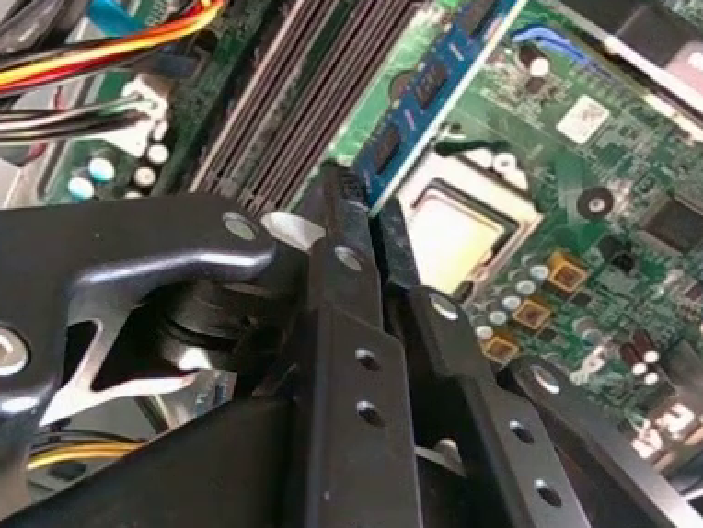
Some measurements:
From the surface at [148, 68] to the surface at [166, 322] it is 8.5 centimetres.
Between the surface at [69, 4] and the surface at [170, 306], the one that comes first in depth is the surface at [170, 306].
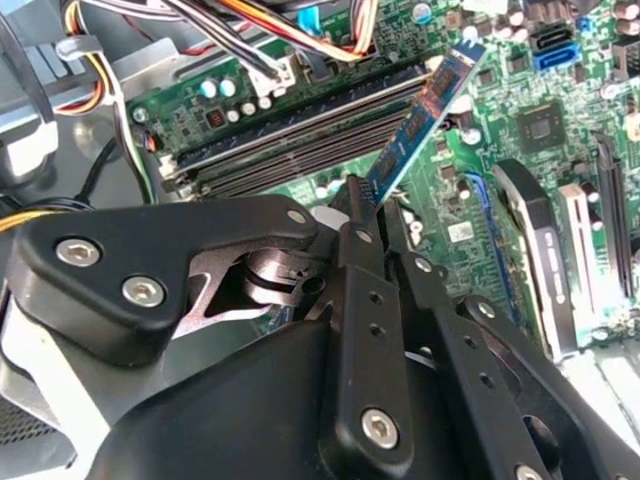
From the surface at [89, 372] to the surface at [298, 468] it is 3.5 centimetres.
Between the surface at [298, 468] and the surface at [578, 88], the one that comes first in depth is the surface at [298, 468].
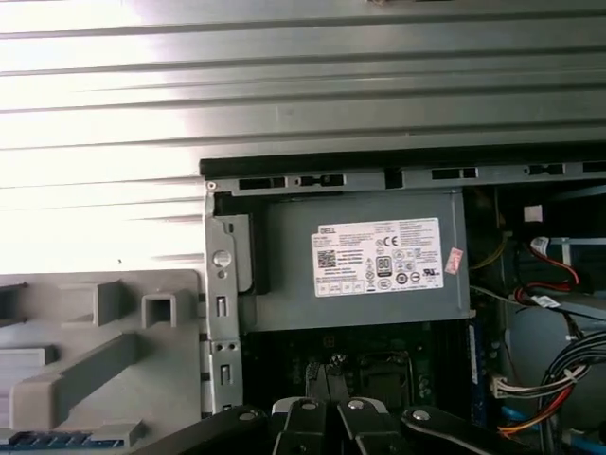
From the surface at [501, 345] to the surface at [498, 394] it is 5.1 centimetres.
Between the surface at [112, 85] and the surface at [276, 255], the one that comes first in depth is the surface at [276, 255].
